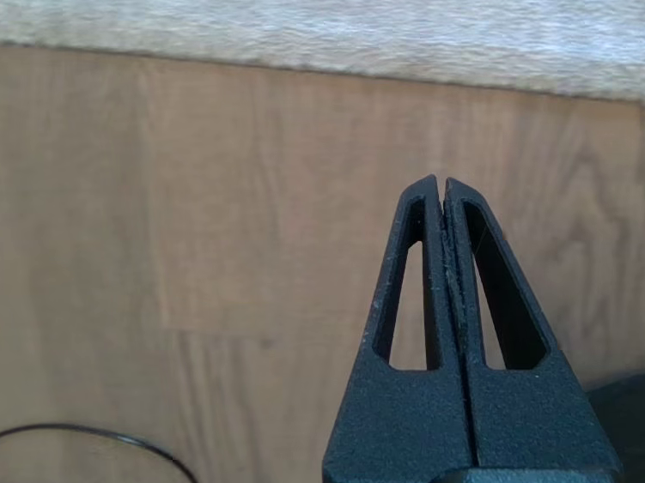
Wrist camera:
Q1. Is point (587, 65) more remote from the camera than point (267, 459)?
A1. Nope.

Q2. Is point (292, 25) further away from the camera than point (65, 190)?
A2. Nope.

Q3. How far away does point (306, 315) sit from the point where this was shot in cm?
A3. 57.4 cm.

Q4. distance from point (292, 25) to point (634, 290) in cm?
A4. 40.2 cm.

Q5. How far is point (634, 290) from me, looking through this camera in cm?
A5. 51.3 cm.

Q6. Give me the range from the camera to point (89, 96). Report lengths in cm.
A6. 50.8 cm.

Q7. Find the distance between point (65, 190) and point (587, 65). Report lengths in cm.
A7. 47.9 cm.

